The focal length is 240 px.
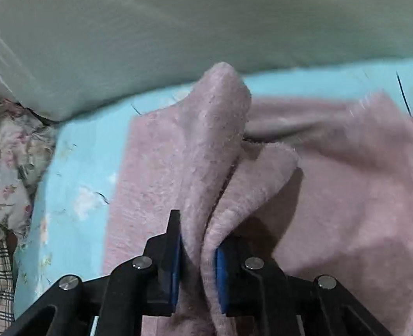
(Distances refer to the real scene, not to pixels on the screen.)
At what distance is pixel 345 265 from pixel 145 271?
0.402ft

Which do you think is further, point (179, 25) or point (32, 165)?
point (32, 165)

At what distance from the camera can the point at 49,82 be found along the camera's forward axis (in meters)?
0.363

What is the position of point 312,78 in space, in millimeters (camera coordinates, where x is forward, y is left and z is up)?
(228, -116, 94)

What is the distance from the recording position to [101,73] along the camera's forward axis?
0.332 m

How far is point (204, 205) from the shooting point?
0.102 meters

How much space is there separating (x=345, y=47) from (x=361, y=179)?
0.153m

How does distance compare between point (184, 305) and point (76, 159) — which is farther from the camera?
point (76, 159)

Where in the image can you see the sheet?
(79, 172)

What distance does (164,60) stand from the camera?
28.9 cm

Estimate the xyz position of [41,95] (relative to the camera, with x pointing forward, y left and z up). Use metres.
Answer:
(0.407, 0.352, 0.151)

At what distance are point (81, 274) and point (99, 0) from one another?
0.412 metres

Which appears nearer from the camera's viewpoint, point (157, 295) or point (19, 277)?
point (157, 295)

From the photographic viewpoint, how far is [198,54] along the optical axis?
0.270 m

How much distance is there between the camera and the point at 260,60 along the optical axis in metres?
0.254

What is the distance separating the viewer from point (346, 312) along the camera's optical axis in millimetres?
58

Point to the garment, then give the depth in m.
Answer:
[352, 211], 0.134 m

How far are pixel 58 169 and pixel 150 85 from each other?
13.16 inches

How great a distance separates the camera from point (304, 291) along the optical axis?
0.228 ft
